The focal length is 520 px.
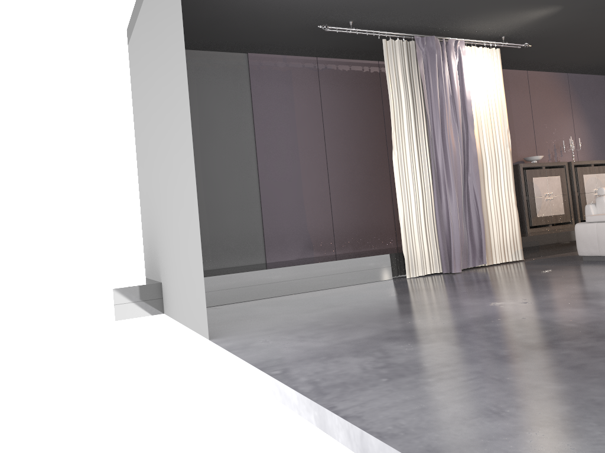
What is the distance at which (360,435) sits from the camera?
1.78m

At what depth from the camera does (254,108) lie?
21.9 feet

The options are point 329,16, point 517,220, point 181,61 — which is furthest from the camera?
point 517,220

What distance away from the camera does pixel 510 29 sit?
6.76m

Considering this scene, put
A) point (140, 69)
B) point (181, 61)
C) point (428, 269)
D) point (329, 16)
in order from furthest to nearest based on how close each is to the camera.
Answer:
point (428, 269) → point (329, 16) → point (140, 69) → point (181, 61)

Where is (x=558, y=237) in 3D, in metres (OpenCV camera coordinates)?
(3.61, 0.52, 7.38)

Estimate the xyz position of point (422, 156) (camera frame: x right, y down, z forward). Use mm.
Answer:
(1453, -534, 6325)

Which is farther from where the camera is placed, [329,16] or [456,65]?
[456,65]

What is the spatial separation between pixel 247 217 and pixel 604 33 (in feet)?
18.3

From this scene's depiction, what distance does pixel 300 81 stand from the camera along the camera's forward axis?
7003mm

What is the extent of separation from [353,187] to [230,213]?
179 cm

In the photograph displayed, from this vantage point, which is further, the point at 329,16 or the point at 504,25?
the point at 504,25

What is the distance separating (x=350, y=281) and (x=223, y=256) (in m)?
1.59

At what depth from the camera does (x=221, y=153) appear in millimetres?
6472

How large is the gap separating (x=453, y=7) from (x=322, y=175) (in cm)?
258

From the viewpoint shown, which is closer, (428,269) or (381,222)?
(428,269)

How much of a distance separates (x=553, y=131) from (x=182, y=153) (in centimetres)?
733

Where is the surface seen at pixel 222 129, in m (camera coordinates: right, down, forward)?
(-0.99, -0.89, 6.50)

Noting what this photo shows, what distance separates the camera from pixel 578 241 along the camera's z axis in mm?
6231

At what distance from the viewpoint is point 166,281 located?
15.8 feet

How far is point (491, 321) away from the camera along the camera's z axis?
10.9 ft

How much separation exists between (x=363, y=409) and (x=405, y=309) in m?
2.12

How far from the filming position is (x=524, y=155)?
8.66 metres
